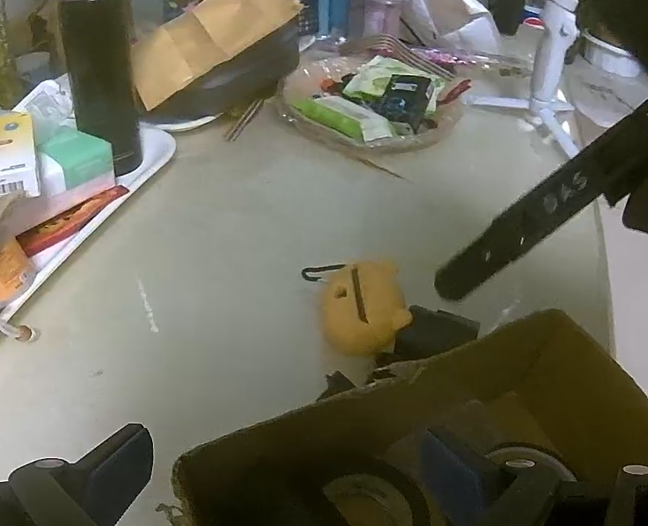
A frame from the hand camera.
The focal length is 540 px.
Operator: Does the spot at pixel (x=423, y=252) appear closer to the camera than the spot at pixel (x=366, y=326) in this picture?
(A) Yes
(B) No
Robot: (B)
Operator: Quick one: depth of the spot at pixel (x=186, y=361)?
(A) 98 mm
(B) 185 mm
(C) 351 mm
(D) 51 mm
Robot: (C)
Operator: Which one is less deep in the scene, the spot at pixel (x=592, y=402) or the spot at pixel (x=196, y=329)?
(A) the spot at pixel (x=592, y=402)
(B) the spot at pixel (x=196, y=329)
Robot: (A)
Operator: Say the depth of the spot at pixel (x=8, y=447).
(A) 283 mm
(B) 559 mm
Robot: (A)
